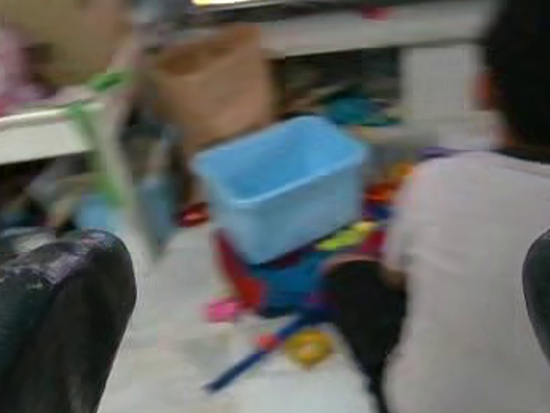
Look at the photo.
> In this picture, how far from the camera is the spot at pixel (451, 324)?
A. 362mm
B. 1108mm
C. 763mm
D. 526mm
C
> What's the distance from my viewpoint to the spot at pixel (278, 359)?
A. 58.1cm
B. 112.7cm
B
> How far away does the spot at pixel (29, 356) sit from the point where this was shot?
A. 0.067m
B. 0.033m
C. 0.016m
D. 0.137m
A
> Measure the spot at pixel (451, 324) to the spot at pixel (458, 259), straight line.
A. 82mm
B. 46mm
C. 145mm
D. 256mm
A
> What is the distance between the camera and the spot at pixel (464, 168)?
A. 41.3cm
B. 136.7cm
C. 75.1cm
C
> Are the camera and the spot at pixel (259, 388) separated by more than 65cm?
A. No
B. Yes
B
